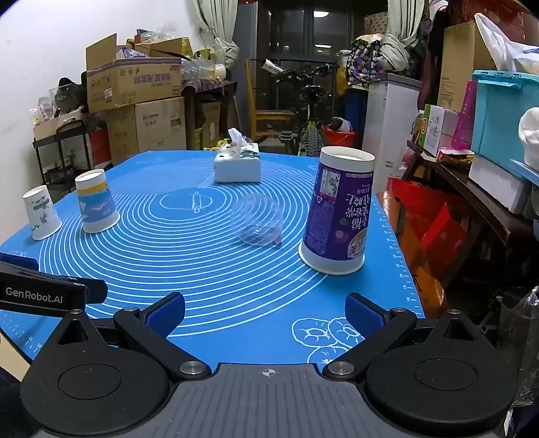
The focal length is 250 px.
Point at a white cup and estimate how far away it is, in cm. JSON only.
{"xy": [100, 215], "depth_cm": 30.7}
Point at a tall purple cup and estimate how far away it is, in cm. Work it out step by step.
Location: (332, 247)
Edges: (329, 274), (343, 147)
Size in the image = sqrt((343 - 329)**2 + (274 - 147)**2) = 128 px
Physical size ~ 13.3 cm
Depth = focal length * physical size / size in the image = 250 * 13.3 / 128 = 26.0 cm
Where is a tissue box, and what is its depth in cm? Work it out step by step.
Location: (234, 164)
Edges: (214, 163), (260, 162)
Size in the image = sqrt((260 - 214)**2 + (163 - 162)**2) = 46 px
Physical size ~ 8.6 cm
Depth = focal length * physical size / size in the image = 250 * 8.6 / 46 = 46.7 cm
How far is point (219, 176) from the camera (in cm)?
45.9
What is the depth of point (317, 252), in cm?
25.7
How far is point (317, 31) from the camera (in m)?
2.225
